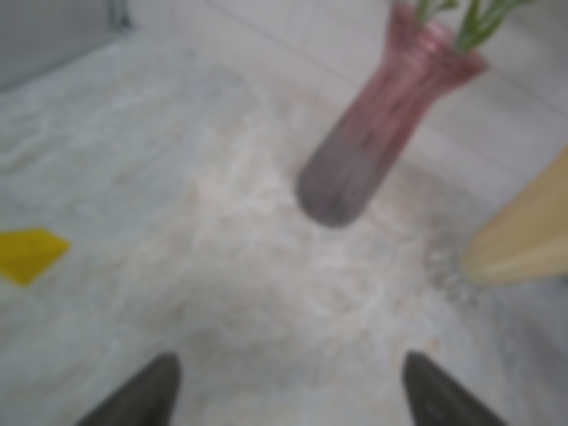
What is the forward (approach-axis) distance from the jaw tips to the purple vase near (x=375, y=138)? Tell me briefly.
Around 204 millimeters to go.
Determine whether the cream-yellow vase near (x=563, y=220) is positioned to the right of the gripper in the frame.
Yes.
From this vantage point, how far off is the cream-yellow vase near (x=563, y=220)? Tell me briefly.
About 230 millimeters from the camera.
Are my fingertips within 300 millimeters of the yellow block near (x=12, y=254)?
Yes.
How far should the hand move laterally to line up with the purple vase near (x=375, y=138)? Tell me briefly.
Something like 88 millimeters to the right.
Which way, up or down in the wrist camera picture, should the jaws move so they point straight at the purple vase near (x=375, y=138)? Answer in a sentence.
Go up to aim at the purple vase near (x=375, y=138).
